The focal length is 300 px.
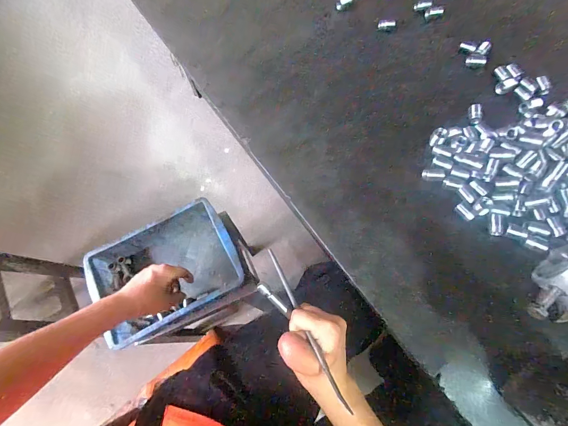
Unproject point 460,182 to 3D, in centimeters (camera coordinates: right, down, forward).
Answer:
(22.3, -3.8, 38.4)

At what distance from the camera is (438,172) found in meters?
0.398

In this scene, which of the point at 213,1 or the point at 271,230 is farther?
the point at 271,230

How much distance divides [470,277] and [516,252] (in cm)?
6.2

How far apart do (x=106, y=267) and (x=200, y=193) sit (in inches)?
21.91

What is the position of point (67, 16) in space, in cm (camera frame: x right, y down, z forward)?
(-119.1, -107.6, 165.9)

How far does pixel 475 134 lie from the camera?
0.407 metres

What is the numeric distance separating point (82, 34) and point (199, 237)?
163.0cm

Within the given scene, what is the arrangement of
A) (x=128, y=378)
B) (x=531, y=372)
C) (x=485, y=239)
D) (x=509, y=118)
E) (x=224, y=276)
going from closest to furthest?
(x=531, y=372) < (x=485, y=239) < (x=509, y=118) < (x=224, y=276) < (x=128, y=378)

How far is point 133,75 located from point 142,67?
63mm

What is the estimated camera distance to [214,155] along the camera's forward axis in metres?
1.103

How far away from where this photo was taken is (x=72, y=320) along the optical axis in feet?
1.168

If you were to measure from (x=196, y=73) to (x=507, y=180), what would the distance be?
1.562ft

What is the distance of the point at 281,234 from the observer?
100.9cm

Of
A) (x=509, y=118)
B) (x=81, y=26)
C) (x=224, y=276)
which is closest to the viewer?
(x=509, y=118)

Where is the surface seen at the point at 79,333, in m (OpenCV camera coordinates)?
(-0.248, 0.146, 0.367)

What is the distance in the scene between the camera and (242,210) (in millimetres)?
1035

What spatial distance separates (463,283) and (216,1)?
61.1 cm

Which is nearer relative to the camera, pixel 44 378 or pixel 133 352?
pixel 44 378

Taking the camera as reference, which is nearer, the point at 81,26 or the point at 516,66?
the point at 516,66

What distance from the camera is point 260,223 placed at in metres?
1.012

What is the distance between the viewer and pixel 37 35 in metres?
1.703

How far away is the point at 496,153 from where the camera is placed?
0.380 meters
